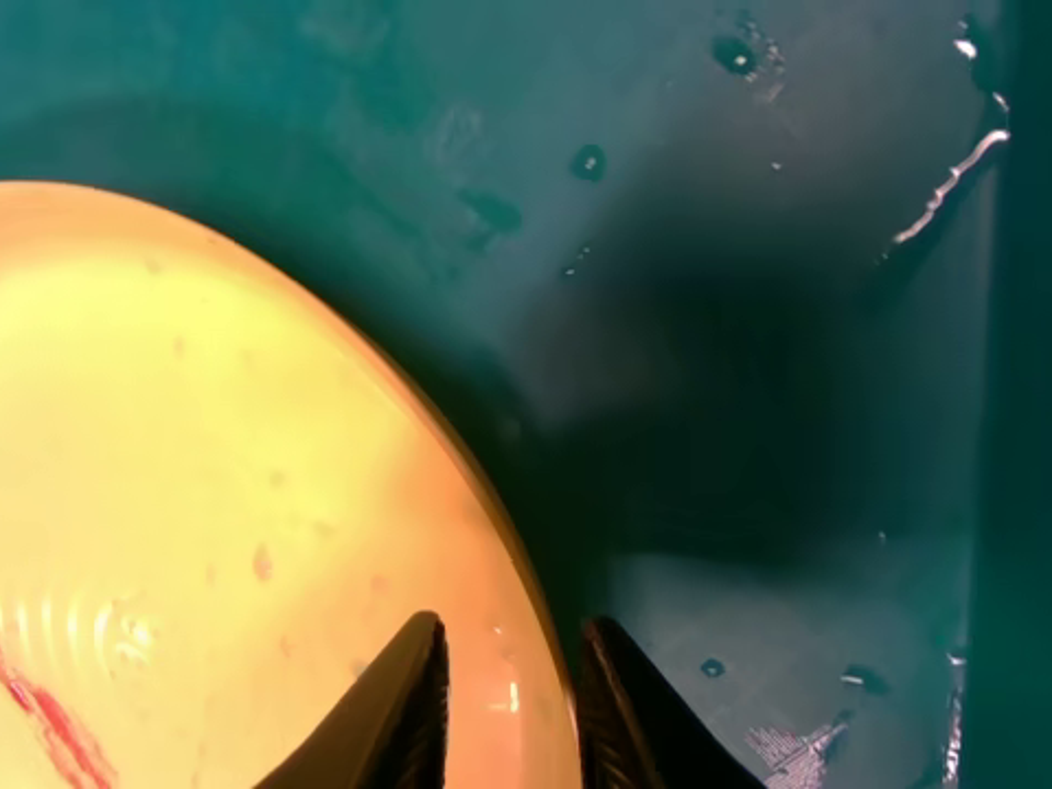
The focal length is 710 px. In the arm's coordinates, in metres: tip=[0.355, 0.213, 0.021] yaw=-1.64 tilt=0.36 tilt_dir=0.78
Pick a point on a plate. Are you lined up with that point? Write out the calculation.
Plate: at (143, 483)
Going straight down, the gripper lands at: (540, 591)
Gap right in the image ~ -0.075 m
Gap up in the image ~ 0.011 m
Image right, in the arm's axes = (cos(yaw), sin(yaw)) = (cos(-1.64), sin(-1.64)) = (-0.069, -0.998)
Image up, in the arm's axes = (-sin(yaw), cos(yaw)) = (0.998, -0.069)
Move = gap right * image right + gap up * image up = -0.075 * (-0.069, -0.998) + 0.011 * (0.998, -0.069) = (0.016, 0.074) m
New position = tip + move = (0.355, 0.213) + (0.016, 0.074) = (0.371, 0.287) m
Distance to move = sqrt(0.016**2 + 0.074**2) = 0.076 m
Lined up (within 0.02 m)? 0.076 >= 0.02, so no
